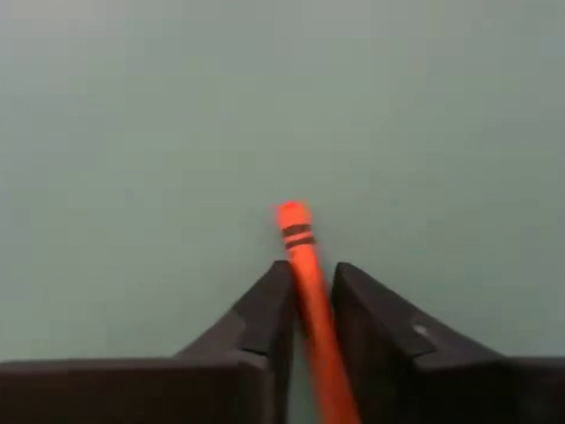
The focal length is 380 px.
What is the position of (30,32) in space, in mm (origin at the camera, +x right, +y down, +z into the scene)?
(-89, -63, 132)

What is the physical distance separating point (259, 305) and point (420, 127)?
6.8cm

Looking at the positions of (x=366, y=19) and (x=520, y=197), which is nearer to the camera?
(x=520, y=197)

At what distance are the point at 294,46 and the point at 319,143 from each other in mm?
34

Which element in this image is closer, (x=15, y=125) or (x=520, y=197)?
(x=520, y=197)

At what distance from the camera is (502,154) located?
10.3 cm

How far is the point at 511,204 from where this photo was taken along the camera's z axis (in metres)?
0.099

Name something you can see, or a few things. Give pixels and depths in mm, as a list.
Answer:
- orange crayon [299, 240]: 98 mm

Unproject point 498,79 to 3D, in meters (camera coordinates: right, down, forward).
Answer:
(0.062, -0.038, 0.110)

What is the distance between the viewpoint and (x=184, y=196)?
0.357 ft

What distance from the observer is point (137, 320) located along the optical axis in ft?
0.329

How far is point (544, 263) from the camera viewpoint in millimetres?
94

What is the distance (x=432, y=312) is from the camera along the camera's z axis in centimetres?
9.4

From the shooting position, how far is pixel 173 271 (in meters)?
0.103

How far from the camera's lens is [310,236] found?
9.9cm

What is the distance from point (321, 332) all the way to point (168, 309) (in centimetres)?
4.1

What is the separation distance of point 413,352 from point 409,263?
41 mm
